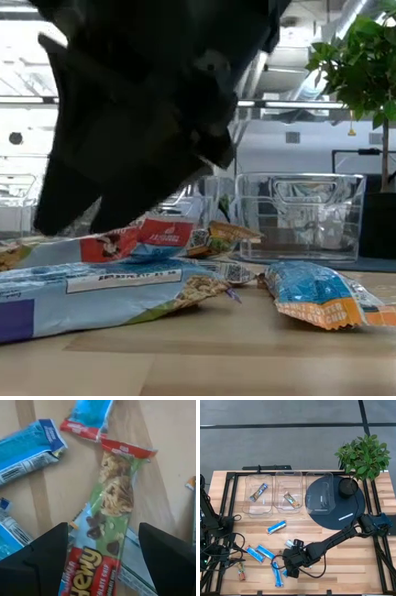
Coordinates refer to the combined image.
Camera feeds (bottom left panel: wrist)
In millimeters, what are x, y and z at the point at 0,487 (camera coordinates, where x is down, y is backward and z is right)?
(-8, -137, -79)

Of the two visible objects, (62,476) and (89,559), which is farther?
(62,476)

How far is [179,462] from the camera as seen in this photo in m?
0.14

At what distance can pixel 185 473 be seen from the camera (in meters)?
0.14

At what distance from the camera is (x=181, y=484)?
14.0 centimetres

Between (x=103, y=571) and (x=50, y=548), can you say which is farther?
(x=103, y=571)

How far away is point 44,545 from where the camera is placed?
0.07 meters

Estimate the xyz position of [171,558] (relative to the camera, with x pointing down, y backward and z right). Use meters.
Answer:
(0.025, -0.074, 0.030)

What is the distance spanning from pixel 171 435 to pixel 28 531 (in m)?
0.14

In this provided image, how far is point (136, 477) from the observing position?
14.0 cm

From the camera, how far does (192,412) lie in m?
0.15

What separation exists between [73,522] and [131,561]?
0.145 feet

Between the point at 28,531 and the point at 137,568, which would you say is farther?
the point at 28,531

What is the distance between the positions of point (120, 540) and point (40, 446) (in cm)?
8.9

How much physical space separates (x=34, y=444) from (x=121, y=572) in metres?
0.11

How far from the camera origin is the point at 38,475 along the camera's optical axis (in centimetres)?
14.0

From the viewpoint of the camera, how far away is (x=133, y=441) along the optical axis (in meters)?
0.15
